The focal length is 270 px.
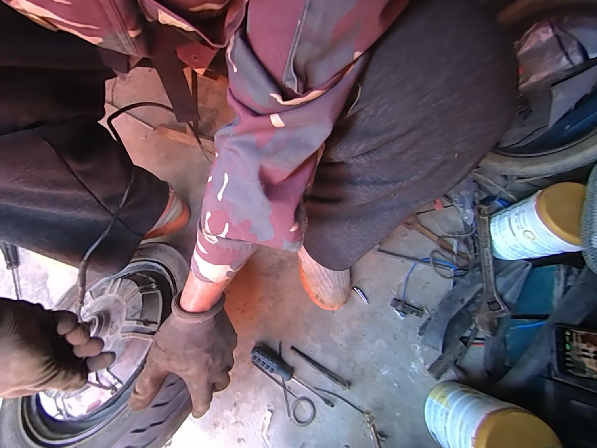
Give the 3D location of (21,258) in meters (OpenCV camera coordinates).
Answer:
(-0.628, 0.077, 0.607)

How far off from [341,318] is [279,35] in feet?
1.77

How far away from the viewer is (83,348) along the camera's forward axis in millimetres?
301

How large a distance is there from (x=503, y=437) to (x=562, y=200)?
0.41 m

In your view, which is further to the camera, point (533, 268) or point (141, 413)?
point (533, 268)

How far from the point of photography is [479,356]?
56.8 cm

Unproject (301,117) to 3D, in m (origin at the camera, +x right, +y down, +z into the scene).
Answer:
(0.002, -0.079, 0.200)

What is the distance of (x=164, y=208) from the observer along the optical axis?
0.54 metres

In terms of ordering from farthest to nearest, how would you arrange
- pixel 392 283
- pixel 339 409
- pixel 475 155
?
pixel 392 283
pixel 339 409
pixel 475 155

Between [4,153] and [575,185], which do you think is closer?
[4,153]

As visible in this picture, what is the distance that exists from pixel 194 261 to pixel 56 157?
0.17 metres

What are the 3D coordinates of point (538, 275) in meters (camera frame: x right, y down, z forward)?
(0.490, 0.104, 0.549)

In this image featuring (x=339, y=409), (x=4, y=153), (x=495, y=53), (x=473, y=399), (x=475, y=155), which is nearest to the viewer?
(x=495, y=53)

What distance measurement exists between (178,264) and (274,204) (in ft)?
0.98

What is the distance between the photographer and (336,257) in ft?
1.52

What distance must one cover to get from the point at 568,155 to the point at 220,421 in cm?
82.4

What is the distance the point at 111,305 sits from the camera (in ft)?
1.43

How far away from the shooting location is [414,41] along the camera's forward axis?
169 millimetres

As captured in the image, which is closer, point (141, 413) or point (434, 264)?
point (141, 413)

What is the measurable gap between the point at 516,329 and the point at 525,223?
21.2 centimetres

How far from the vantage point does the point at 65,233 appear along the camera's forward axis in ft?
1.18

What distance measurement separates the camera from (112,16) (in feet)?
0.58

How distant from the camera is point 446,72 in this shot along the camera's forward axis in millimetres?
162
